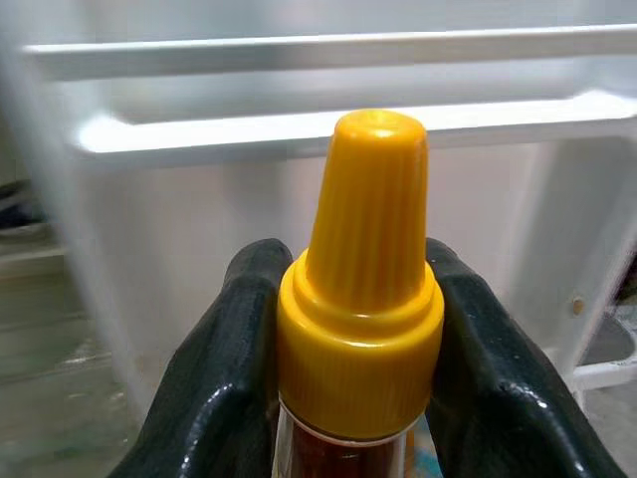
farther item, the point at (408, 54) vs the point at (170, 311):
the point at (170, 311)
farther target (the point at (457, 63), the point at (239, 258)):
the point at (457, 63)
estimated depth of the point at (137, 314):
28.2 cm
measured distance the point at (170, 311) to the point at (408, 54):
25.0 cm
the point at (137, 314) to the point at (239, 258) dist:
23.3 cm
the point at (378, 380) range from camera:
6.3 cm
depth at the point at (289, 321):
6.6 cm
